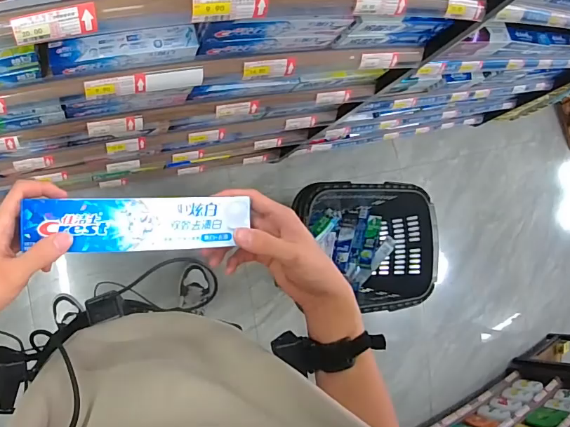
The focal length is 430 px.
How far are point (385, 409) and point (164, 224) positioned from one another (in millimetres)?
333

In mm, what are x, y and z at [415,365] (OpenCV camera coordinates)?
(628, 690, 1844)

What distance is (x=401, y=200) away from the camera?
59.65 inches

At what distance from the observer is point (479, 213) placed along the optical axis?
205.3 centimetres

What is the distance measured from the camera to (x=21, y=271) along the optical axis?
311 mm

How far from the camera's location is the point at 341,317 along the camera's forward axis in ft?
1.485

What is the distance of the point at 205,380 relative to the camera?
0.410 m

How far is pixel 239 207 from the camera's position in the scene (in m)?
0.418

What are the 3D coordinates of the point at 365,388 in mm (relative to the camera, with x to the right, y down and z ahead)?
(101, 198, 461)

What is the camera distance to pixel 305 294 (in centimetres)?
45.9

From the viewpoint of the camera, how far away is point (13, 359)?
1.163 ft

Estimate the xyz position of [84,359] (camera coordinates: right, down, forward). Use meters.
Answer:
(-0.212, 0.169, 0.424)

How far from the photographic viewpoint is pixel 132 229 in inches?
14.56
